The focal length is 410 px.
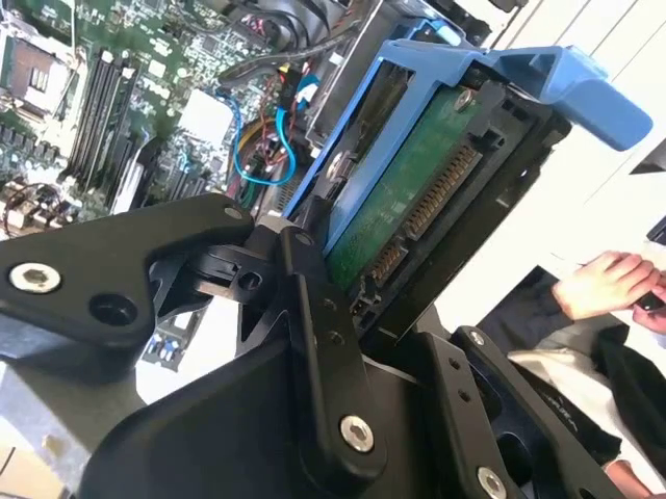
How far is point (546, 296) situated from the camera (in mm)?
707

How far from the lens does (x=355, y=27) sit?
11.31 inches

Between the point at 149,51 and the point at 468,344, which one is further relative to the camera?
the point at 149,51

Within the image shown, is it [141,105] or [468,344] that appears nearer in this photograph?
[468,344]

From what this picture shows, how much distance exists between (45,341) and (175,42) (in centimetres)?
40.0

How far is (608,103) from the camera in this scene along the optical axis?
0.077 m

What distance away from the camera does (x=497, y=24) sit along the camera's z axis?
0.249 meters

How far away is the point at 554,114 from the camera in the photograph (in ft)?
0.270

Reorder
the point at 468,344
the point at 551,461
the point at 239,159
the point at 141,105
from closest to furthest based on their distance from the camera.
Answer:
the point at 551,461 < the point at 468,344 < the point at 239,159 < the point at 141,105

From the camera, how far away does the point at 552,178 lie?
1.564 ft

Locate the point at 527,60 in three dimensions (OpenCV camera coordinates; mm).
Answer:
(42, -40, 87)

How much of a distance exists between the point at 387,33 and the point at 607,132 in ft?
0.738

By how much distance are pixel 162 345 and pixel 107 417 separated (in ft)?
1.330

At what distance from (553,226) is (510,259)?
6.5 centimetres

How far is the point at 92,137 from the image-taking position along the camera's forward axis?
42.0 cm

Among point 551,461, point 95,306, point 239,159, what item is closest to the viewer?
point 95,306

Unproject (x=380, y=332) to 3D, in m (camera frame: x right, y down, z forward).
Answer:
(0.013, 0.023, 0.113)

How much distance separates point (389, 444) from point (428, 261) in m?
0.044

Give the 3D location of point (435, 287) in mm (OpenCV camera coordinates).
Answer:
(27, 10, 107)

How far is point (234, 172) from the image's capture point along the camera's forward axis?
15.05 inches

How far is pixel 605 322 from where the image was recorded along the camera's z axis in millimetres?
960

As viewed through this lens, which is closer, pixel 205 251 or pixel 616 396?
pixel 205 251

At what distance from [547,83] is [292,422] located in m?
0.079
